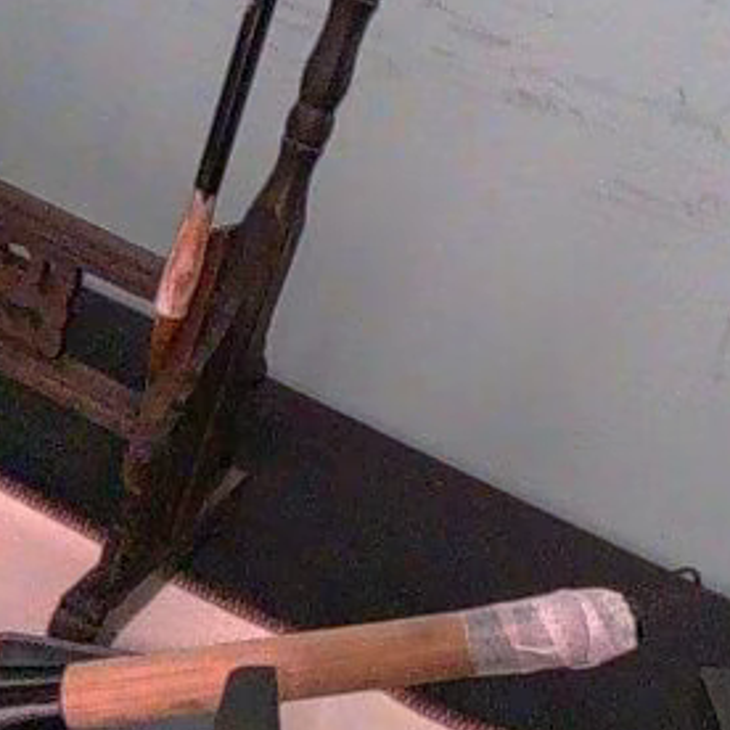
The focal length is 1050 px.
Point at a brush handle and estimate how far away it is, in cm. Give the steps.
Pixel: (567, 628)
Edges: (62, 693), (632, 622)
Size in the image = √((632 - 62)² + (693 - 622)²) = 574 px
Physical size ≈ 11.3 cm
Depth = focal length · physical size / size in the image = 1050 · 11.3 / 574 = 20.7 cm
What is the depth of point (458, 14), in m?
0.418
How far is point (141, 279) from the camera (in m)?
0.300
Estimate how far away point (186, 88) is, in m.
0.462
